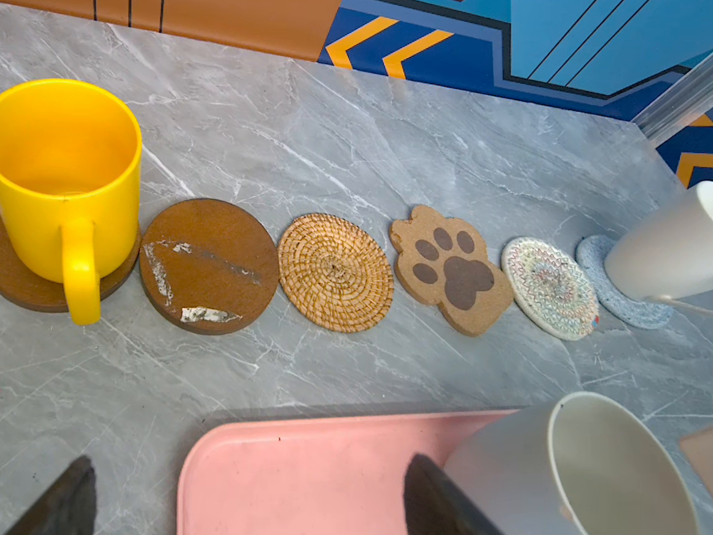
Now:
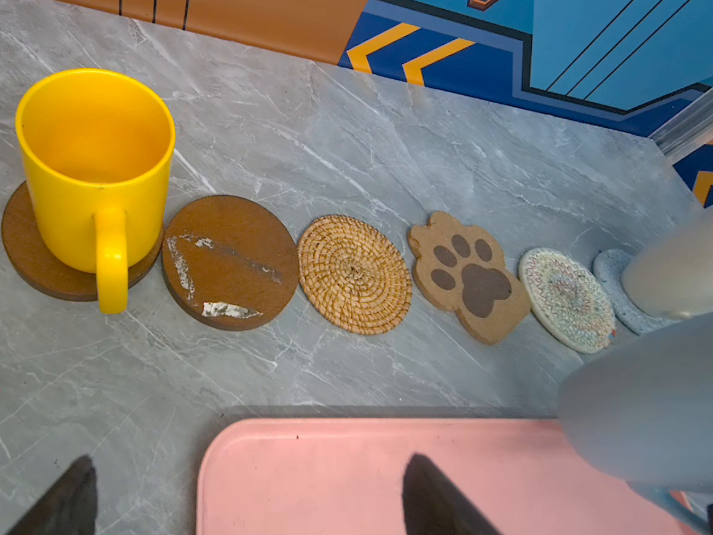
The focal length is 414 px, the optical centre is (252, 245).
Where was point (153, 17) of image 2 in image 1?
[129, 21]
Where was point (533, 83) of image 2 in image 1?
[514, 72]
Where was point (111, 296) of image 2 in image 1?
[82, 308]
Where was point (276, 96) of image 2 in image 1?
[254, 95]
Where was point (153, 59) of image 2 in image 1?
[128, 64]
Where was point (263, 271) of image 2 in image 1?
[243, 274]
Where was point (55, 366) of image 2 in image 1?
[32, 379]
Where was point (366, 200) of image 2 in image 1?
[347, 197]
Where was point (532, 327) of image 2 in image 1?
[515, 317]
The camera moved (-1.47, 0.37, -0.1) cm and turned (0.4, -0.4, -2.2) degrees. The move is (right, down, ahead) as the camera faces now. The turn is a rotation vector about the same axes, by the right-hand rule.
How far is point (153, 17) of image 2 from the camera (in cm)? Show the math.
In image 1: (129, 21)
Lens distortion: small, but non-square pixels can throw off triangulation
Depth ≈ 48.7 cm
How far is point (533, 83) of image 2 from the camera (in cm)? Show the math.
In image 1: (514, 72)
Lens distortion: small, but non-square pixels can throw off triangulation
Depth ≈ 59.6 cm
